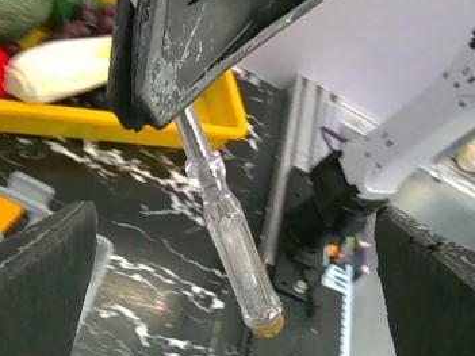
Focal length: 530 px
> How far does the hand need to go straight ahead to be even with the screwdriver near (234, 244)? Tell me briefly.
About 0.4 inches.
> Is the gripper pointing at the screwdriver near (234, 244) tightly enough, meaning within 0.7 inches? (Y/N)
N
